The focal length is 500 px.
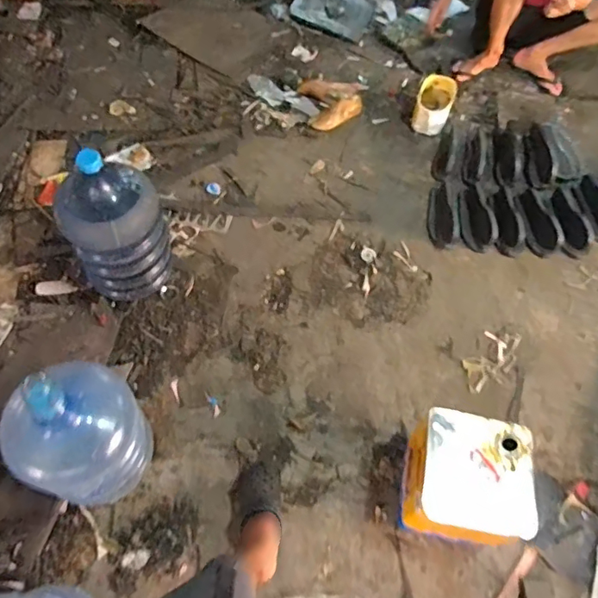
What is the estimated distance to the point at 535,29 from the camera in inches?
76.67

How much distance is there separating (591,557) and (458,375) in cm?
53.8

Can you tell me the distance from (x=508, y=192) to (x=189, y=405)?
4.132ft

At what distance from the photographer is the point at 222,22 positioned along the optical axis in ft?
6.841

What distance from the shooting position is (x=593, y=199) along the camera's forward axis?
5.628ft

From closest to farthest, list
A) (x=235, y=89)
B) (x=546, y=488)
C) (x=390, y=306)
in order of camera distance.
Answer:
(x=546, y=488)
(x=390, y=306)
(x=235, y=89)

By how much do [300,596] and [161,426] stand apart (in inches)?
21.71

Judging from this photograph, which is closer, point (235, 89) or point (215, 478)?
point (215, 478)

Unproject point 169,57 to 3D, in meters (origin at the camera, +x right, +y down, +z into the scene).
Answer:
(-0.509, -0.948, 1.957)

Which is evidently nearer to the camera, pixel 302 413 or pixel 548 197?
pixel 302 413

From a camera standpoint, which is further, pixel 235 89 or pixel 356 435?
pixel 235 89

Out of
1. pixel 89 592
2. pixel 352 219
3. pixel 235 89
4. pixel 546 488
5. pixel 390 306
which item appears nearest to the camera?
pixel 89 592

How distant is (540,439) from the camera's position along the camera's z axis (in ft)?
4.475

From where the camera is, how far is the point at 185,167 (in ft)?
5.712

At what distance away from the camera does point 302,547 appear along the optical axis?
1226 mm

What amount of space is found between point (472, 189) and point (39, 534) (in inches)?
64.76

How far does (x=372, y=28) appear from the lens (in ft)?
6.991

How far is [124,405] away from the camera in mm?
1082

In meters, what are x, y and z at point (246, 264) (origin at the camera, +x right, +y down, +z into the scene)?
(-0.171, -0.113, 1.611)

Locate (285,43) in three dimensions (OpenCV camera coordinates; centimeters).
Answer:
(-5.5, -105.1, 205.3)

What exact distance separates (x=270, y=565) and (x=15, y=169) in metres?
1.479

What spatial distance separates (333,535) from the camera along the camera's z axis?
1.242 m

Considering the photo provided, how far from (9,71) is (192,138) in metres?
0.767
